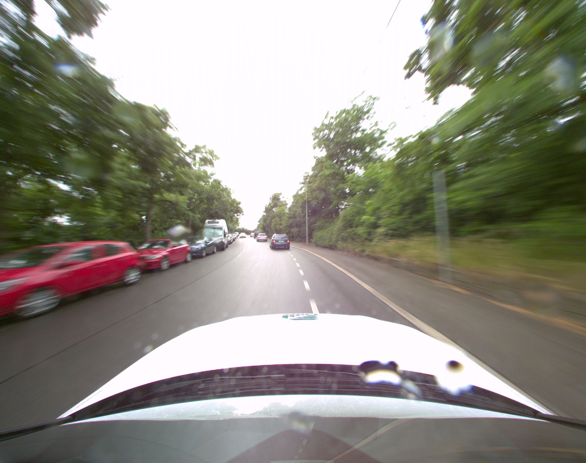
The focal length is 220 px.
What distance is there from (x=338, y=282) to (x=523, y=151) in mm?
5642

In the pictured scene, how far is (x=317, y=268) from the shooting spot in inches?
356

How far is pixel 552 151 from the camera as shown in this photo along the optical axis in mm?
5787

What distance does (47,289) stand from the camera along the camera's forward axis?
15.4 ft

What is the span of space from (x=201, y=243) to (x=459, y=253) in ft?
46.9

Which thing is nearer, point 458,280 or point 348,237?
point 458,280

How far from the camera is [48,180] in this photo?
672 cm

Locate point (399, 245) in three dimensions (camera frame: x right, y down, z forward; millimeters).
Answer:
(3674, 544, 7853)

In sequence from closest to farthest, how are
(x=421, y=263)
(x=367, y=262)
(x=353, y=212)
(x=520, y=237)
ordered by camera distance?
(x=520, y=237), (x=421, y=263), (x=367, y=262), (x=353, y=212)

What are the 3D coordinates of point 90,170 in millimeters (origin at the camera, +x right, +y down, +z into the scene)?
(-8286, -2348, 8799)

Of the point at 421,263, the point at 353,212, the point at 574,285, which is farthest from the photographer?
the point at 353,212

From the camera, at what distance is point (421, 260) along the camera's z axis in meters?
6.96

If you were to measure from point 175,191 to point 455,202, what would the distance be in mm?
14533

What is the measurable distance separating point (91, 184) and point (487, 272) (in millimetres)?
13419

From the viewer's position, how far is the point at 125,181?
1168 centimetres

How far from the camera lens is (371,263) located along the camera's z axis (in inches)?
391

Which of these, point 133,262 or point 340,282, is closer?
point 340,282

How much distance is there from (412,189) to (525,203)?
368cm

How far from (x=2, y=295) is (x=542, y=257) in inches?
405

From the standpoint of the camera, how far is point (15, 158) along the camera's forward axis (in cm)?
628

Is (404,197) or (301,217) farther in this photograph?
(301,217)

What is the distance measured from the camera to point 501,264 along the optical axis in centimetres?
465

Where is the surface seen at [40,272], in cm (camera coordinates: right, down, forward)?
(-542, 88, 463)
